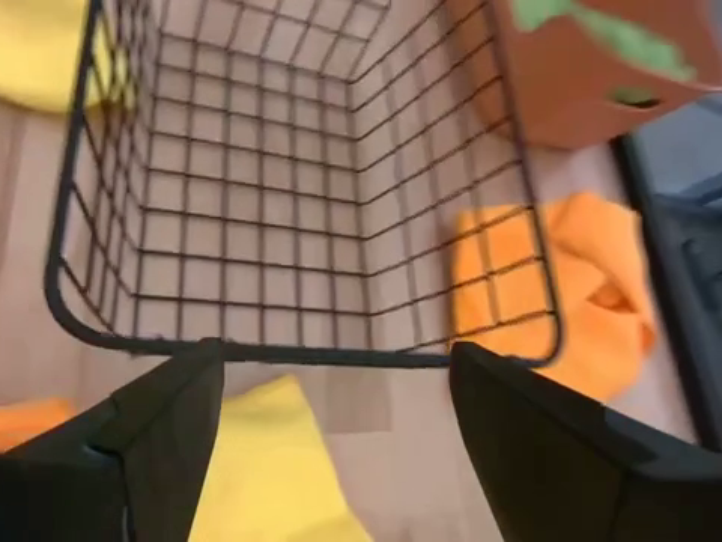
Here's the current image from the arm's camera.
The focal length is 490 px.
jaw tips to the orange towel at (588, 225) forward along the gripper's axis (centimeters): 24.4
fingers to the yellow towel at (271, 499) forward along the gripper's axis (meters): 0.100
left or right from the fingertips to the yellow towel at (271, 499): left
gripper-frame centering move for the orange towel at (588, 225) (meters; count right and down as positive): (+0.200, +0.035)
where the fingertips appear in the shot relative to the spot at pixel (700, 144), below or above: below
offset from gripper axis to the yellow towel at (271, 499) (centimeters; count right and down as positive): (-2.3, +14.3)
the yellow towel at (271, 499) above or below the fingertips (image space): below
